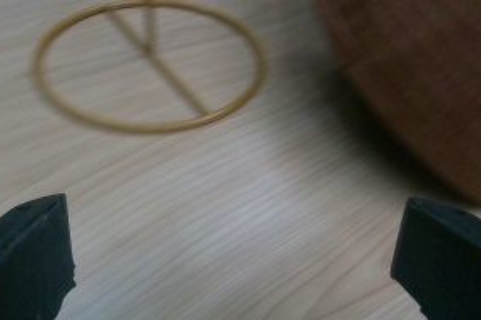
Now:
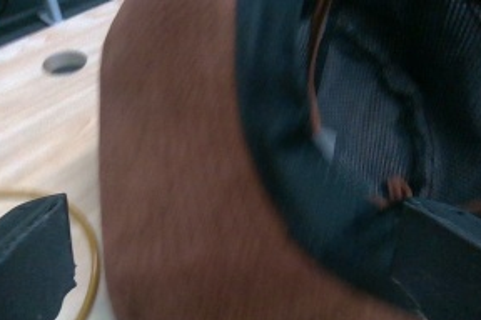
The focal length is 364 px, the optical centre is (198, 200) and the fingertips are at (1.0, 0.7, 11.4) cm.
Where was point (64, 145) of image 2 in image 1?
out of view
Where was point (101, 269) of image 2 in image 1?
[265, 72]
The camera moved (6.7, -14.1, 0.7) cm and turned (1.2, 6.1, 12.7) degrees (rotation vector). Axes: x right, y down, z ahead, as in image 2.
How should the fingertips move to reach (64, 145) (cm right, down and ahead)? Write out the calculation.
Match in image 1: out of view, so can't triangulate
Depth ≈ 33.4 cm
Right of the camera = (x - centre x) × depth / focal length = (64 - 198) × 33.4 / 364 = -12.3 cm
Down from the camera = (y - centre y) × depth / focal length = (145 - 200) × 33.4 / 364 = -5.0 cm
From the fingertips = (right, down, depth) - fingertips = (-12.3, -5.0, 33.4) - (1.0, 0.7, 11.4) = (-13.3, -5.7, 22.0) cm
Is that point where the fingertips would close? no
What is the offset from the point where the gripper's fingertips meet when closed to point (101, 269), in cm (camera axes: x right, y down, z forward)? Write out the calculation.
Match in image 1: (265, 72)
Lens distortion: small
With the camera's turn undone = (265, 72) rotated by (-1.2, -6.1, -12.7) degrees = (197, 74)
Disparity in y = 74 - 269 = -195 px
Pixels from centre = 74 - 200 = -126 px
Depth = (focal length × move down - pixels from centre × move ahead) / disparity = (364 × (-14.1) - (-126) × 0.7) / (-195) = (-5132.4 - (-88.2)) / (-195) = -5044.2 / (-195) = 25.9 cm
Right of the camera = (x - centre x) × depth / focal length = (101 - 198) × 25.9 / 364 = -6.9 cm
Down from the camera = (y - centre y) × depth / focal length = (269 - 200) × 25.9 / 364 = 4.9 cm
From the fingertips = (right, down, depth) - fingertips = (-6.9, 4.9, 25.9) - (1.0, 0.7, 11.4) = (-7.9, 4.2, 14.5) cm
Is that point where the fingertips would close? no
